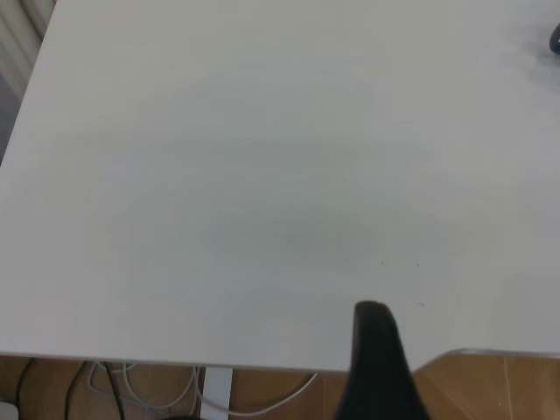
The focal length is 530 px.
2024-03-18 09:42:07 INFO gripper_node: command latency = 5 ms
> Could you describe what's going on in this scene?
The camera looks down at a mostly bare, pale surface with a small dark object at its right edge. Below its near edge there is a brown floor with several cables on it. A dark, blurry shape pokes up from the bottom of the picture, probably part of the gripper.
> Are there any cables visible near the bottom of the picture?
Yes, there are some cables near the bottom.
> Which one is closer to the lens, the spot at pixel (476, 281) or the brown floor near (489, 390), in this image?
The spot at pixel (476, 281)
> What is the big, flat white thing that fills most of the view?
It looks like a white tabletop.
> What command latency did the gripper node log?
5 ms
